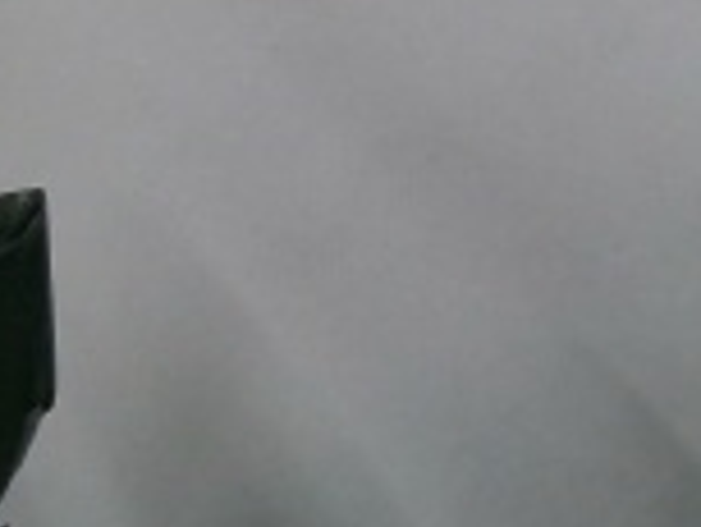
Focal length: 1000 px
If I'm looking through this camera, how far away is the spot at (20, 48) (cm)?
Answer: 16.2 cm
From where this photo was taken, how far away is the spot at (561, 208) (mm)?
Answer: 138 mm
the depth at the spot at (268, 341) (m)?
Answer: 0.131 m
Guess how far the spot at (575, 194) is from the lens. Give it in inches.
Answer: 5.5 in
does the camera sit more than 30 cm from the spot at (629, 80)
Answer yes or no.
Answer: no
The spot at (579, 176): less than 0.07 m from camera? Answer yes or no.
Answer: no
